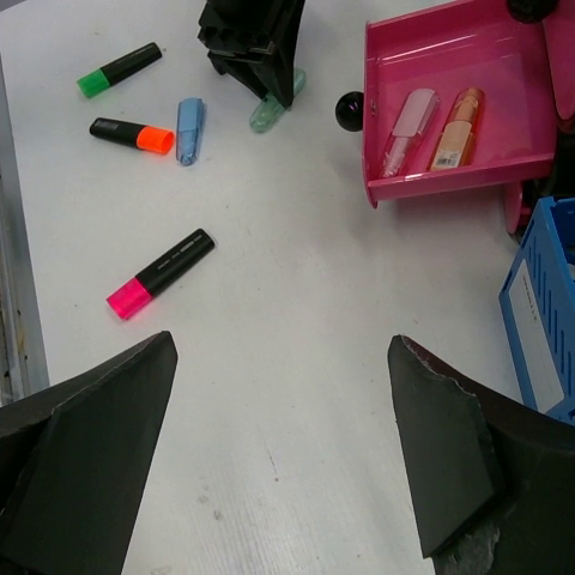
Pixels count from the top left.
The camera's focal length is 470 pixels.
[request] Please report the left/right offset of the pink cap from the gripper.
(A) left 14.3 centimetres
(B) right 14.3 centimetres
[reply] A
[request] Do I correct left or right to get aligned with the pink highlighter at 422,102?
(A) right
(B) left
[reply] A
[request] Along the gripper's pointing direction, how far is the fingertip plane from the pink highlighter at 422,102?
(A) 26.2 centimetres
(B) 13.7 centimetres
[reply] A
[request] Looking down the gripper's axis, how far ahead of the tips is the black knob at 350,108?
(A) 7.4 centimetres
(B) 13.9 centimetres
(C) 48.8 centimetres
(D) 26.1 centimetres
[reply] D
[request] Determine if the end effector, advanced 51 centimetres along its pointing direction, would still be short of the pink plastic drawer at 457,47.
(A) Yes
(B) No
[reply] B
